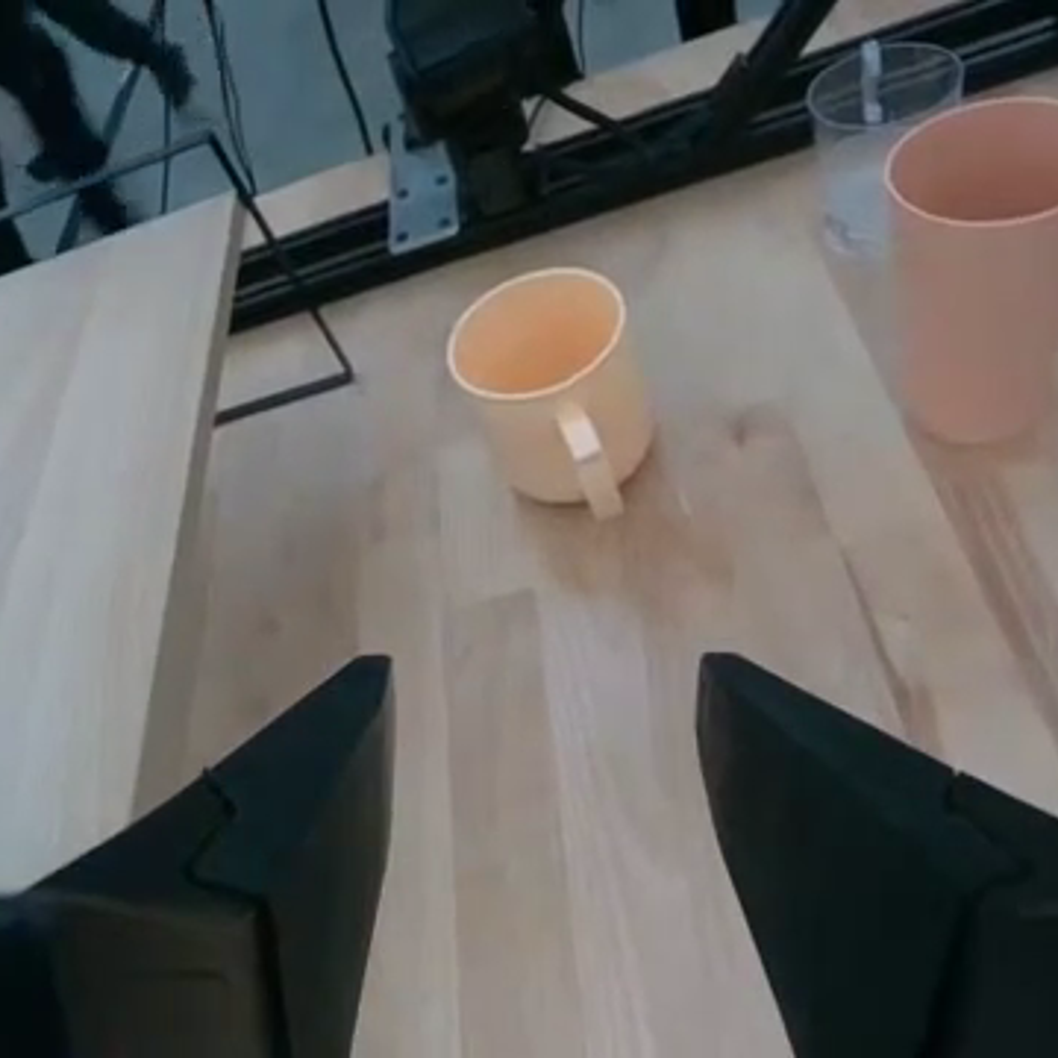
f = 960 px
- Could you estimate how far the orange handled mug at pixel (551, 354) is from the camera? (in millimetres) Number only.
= 486
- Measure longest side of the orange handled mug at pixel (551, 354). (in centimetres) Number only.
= 11.3
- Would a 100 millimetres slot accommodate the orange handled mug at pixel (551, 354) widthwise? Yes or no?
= Yes.
